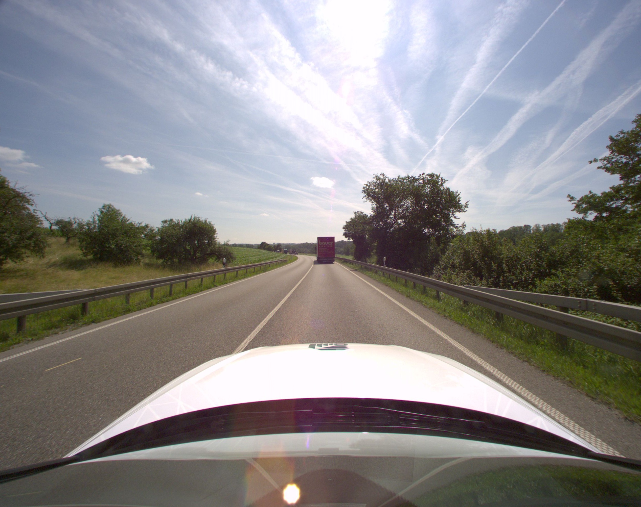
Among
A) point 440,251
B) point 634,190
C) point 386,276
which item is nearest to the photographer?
point 386,276

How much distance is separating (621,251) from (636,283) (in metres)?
1.93

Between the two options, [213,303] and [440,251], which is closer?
[213,303]

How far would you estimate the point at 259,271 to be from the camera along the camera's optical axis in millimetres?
20011

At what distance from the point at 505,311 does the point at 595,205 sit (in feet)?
92.4

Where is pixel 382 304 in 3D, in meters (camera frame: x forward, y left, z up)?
(7.03, -1.68, -1.51)

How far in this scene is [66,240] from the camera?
36.4 metres

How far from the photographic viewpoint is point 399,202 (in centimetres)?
2313

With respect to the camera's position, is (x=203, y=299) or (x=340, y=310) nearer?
(x=340, y=310)

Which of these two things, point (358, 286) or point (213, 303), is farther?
point (358, 286)

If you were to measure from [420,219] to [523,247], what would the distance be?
1308 centimetres

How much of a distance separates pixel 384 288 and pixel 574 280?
5993mm

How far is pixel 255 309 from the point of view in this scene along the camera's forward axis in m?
6.65

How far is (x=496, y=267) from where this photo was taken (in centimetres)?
986

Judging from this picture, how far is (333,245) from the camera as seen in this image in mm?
34877

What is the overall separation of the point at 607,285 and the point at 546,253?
232 cm

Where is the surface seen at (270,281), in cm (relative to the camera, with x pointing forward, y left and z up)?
(1353, 305, -163)

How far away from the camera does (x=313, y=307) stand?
6.82 m

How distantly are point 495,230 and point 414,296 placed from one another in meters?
6.76

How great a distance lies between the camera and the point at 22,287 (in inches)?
606

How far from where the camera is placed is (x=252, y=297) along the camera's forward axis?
342 inches

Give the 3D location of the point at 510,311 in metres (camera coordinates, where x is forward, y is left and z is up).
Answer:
(4.29, -3.30, -1.05)

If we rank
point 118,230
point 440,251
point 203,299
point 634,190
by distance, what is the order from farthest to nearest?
point 118,230 > point 634,190 > point 440,251 > point 203,299
